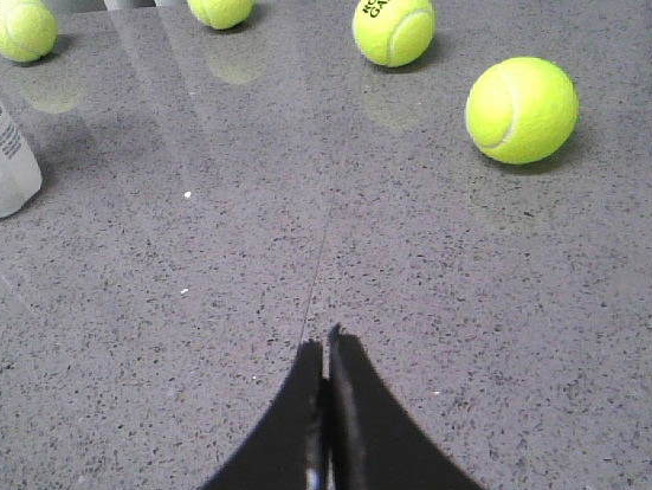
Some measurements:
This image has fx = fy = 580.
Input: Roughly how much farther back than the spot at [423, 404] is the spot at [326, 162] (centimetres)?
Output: Approx. 14.0cm.
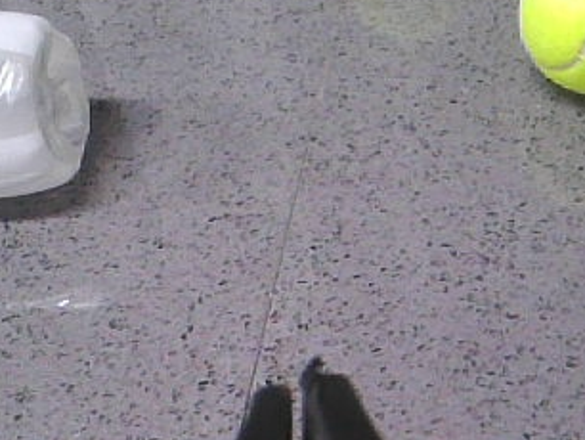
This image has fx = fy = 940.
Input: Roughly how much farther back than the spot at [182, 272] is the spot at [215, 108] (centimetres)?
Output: Approx. 6.7cm.
